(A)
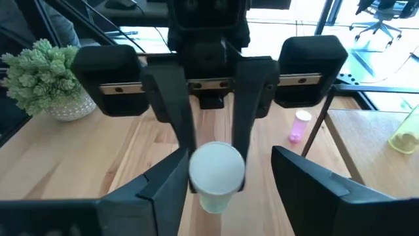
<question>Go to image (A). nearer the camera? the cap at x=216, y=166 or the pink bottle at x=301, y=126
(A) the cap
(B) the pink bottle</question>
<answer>A</answer>
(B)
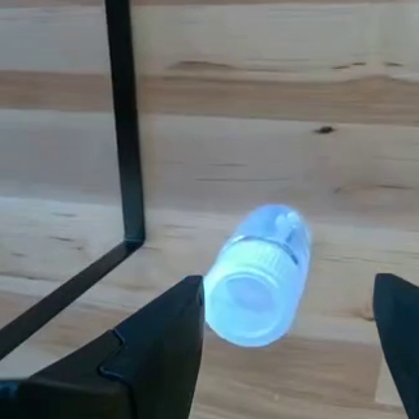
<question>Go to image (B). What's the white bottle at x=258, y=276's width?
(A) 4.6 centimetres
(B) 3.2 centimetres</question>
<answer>B</answer>
